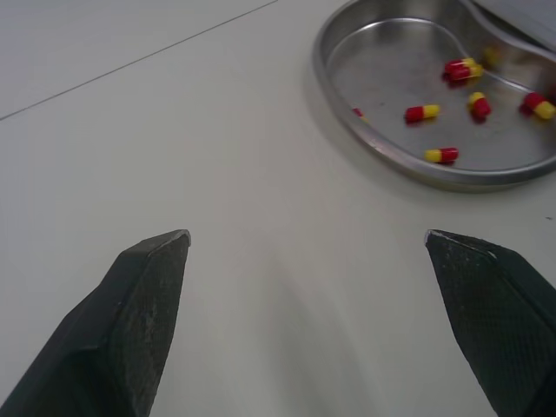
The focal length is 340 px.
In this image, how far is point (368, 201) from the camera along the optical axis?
0.191 m

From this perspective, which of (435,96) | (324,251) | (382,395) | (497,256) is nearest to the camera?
(497,256)

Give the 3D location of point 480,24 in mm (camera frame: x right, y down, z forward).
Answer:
(126, -118, 218)

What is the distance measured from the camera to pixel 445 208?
0.180m

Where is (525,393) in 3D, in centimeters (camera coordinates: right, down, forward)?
(4.4, 3.4, 6.3)

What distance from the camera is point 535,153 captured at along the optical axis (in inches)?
7.41

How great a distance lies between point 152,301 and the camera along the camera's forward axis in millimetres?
72

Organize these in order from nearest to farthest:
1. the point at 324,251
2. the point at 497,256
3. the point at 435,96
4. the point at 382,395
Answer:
the point at 497,256, the point at 382,395, the point at 324,251, the point at 435,96

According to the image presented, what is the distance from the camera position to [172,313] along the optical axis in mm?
85

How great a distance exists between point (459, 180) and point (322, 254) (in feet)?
0.253

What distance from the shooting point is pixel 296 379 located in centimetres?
15.3

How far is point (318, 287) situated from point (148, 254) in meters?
0.112

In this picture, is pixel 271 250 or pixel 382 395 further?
pixel 271 250

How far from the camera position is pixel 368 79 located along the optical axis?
0.799 feet

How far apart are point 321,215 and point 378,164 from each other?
48mm

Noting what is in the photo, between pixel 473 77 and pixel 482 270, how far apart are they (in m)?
0.197

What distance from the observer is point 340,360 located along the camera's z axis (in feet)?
0.505

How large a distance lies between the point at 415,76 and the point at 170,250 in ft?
0.714

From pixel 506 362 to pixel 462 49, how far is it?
23.4 cm

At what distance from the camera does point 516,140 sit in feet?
0.639

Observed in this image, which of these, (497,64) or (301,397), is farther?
(497,64)

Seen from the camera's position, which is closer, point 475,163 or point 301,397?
point 301,397

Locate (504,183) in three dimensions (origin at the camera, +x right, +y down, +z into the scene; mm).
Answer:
(108, -12, 167)
